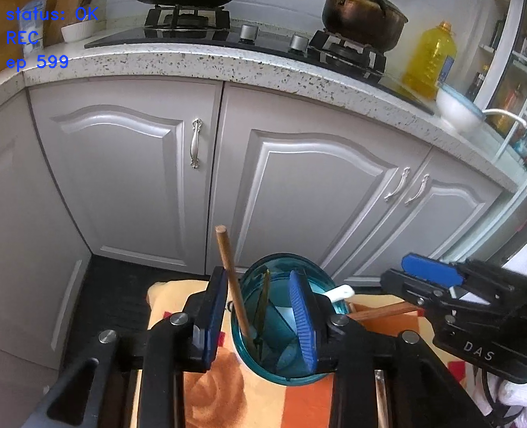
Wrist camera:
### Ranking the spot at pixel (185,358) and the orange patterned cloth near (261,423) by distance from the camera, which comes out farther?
As for the spot at pixel (185,358) and the orange patterned cloth near (261,423), the farther away is the orange patterned cloth near (261,423).

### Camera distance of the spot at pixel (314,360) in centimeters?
The spot at pixel (314,360) lies at roughly 6.8 cm from the camera.

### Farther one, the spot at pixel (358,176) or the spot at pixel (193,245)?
Of the pair the spot at pixel (358,176) and the spot at pixel (193,245), the one farther out is the spot at pixel (193,245).

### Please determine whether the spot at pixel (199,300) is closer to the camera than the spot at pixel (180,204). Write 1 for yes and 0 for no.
1

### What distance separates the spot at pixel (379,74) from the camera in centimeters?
From the lens, the spot at pixel (379,74) is about 51.9 cm away.

